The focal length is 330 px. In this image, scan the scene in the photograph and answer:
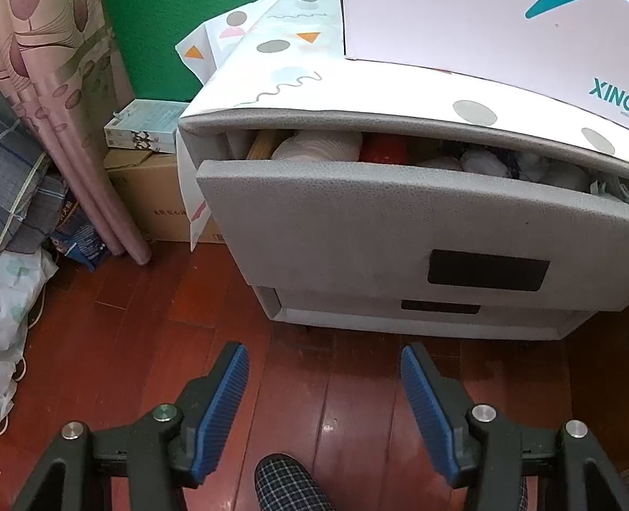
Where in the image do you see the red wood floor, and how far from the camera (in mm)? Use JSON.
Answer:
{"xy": [345, 404], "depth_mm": 526}

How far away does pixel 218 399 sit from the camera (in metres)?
0.082

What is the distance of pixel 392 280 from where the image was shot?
30.1 centimetres

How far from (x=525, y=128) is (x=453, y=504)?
560 millimetres

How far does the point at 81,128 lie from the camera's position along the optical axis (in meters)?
0.399

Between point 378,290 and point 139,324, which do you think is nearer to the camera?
point 378,290

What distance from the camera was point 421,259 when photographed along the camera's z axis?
0.867 ft

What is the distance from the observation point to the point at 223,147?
0.889 feet

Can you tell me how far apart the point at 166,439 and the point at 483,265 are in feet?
0.851

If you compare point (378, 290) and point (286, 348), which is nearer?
point (378, 290)

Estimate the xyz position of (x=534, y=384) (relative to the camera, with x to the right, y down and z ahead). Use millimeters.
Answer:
(413, 246, 495)

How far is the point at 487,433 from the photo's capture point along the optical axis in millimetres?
63

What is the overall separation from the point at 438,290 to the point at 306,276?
0.426 ft

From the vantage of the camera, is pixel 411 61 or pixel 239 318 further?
pixel 239 318

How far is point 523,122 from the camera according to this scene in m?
0.190

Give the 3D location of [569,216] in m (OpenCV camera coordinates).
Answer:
(0.183, -0.028, 0.186)

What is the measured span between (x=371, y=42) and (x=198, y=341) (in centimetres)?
57.7

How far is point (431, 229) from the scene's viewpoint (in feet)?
0.758
